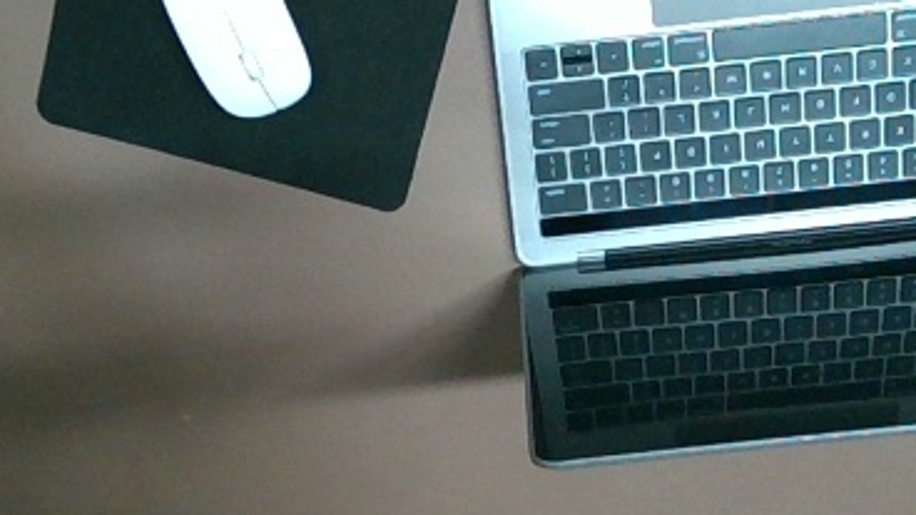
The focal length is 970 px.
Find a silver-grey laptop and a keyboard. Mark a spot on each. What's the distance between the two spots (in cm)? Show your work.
Silver-grey laptop: at (800, 33), depth ≈ 50.5 cm
Keyboard: at (877, 105), depth ≈ 51.4 cm
Gap in the image plane ≈ 5.8 cm
Depth gap = 51.4 - 50.5 = 0.9 cm
Distance = sqrt(gap in the image plane^2 + depth gap^2) = sqrt(5.8^2 + 0.9^2) = 5.9 cm
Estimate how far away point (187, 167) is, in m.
0.529
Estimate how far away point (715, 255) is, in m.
0.524
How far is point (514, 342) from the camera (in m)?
0.552
